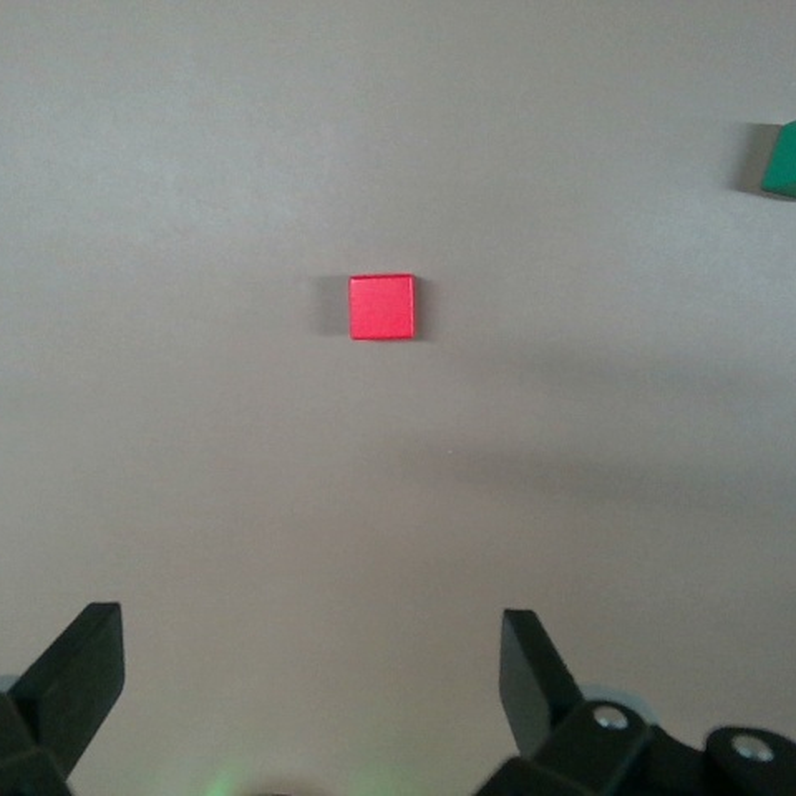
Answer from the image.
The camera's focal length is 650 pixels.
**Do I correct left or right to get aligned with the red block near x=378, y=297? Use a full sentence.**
The side of the gripper that the red block near x=378, y=297 is on is the right.

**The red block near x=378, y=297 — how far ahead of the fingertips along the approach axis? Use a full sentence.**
Along the tool axis, the red block near x=378, y=297 sits beyond the tool tip by 34.8 cm.

